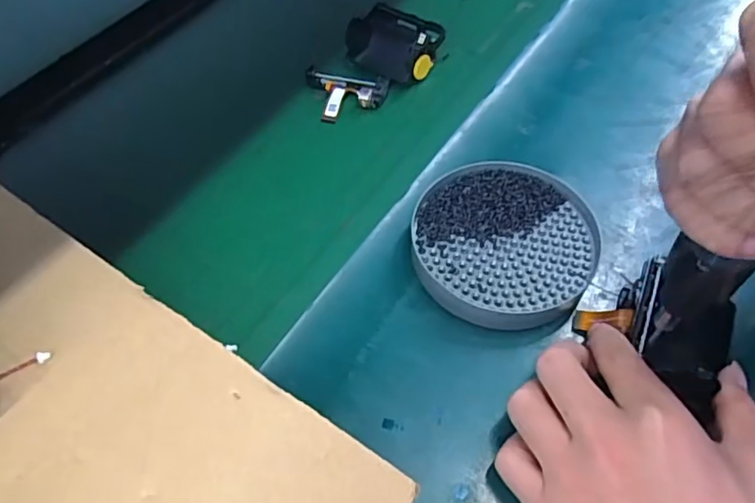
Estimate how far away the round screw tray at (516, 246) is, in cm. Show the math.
Endpoints: (410, 246), (600, 246)
True size ≈ 11.9 cm
Size in the image = 600 - 410 = 190 px
Focal length ≈ 590 px
Depth = focal length · true size / size in the image = 590 · 11.9 / 190 = 37.0 cm
